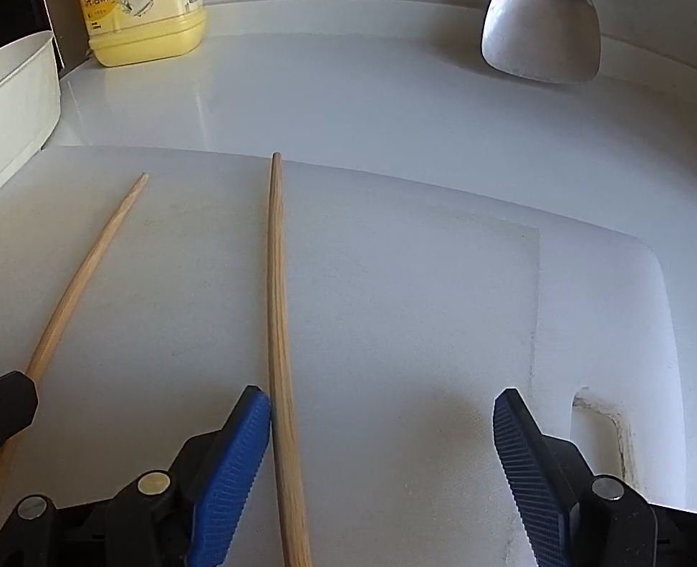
(1) From this vantage point, how far off is the spot at (387, 80)?
a) 15.7 cm
b) 30.0 cm
Solution: b)
(2) I wonder if the spot at (566, 510) is further away from the camera than the spot at (25, 233).
a) No
b) Yes
Solution: a)
(3) quick check: the spot at (71, 59) or the spot at (321, 256) closer to cam?
a) the spot at (321, 256)
b) the spot at (71, 59)
Solution: a)
(4) What depth does the camera see the spot at (514, 435) at?
a) 4.7 cm
b) 18.6 cm
c) 9.4 cm
Solution: c)
(5) I'd like to know the distance between the spot at (71, 59) and the spot at (321, 256).
a) 27.0 cm
b) 92.8 cm
c) 172.1 cm
d) 50.0 cm
Solution: d)
(6) Depth estimate for the spot at (354, 206), please.
a) 35.9 cm
b) 18.7 cm
Solution: b)
